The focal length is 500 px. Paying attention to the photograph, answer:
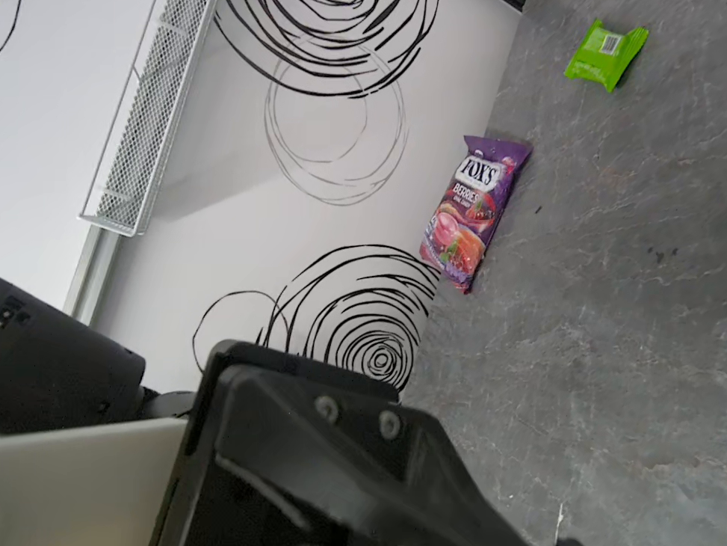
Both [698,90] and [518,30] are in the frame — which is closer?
[698,90]

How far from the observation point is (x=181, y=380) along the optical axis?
66.5cm

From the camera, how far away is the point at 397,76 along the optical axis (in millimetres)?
700

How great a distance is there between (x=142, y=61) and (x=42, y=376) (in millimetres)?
442

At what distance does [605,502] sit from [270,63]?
1.944 feet

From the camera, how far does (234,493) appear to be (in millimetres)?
132

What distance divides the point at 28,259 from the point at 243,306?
22.8 centimetres

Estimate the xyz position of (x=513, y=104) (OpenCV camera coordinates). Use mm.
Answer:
(188, -194, 601)

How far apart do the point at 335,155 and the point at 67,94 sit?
0.30 m

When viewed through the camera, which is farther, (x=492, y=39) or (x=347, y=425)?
(x=492, y=39)

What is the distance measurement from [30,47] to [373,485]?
2.192 feet

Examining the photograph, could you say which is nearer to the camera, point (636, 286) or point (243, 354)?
point (243, 354)

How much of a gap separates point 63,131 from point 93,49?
0.09 meters

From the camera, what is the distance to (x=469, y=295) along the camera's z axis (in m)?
0.57

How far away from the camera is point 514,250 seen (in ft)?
1.66

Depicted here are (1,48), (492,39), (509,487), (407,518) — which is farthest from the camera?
(492,39)

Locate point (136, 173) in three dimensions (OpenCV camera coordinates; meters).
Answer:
(-0.225, -0.093, 0.551)

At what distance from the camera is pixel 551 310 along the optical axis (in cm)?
41.7

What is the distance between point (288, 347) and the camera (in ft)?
2.27

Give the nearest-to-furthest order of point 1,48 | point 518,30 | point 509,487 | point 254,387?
point 254,387, point 509,487, point 1,48, point 518,30

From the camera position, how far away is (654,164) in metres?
0.35

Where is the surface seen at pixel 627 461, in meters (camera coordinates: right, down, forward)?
(0.171, 0.114, 0.300)

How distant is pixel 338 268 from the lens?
2.294 ft
